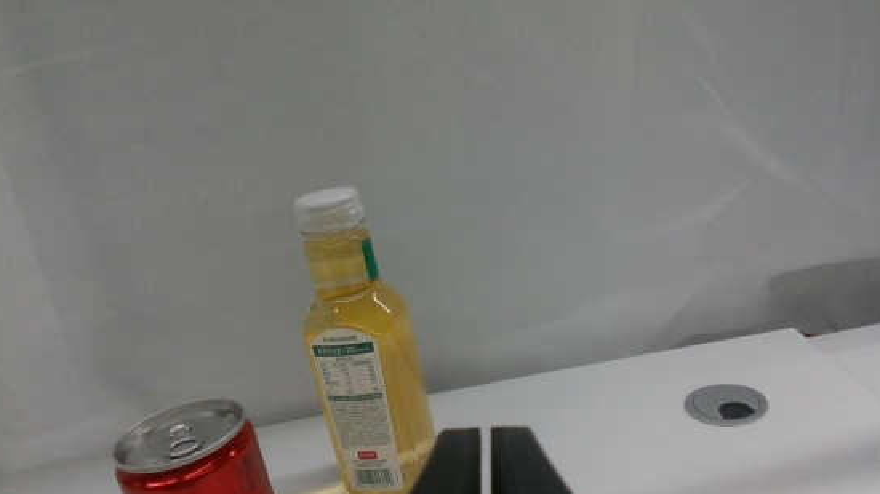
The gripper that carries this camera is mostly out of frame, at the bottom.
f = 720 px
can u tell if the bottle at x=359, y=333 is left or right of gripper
Going by the photo, left.
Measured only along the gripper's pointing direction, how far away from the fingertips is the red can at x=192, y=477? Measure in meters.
Roughly 0.159 meters ahead of the tips.
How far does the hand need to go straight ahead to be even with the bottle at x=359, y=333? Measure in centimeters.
Around 29.5 centimeters to go.
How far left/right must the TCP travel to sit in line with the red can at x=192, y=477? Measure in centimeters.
For the red can at x=192, y=477: 12.0 centimeters to the left.
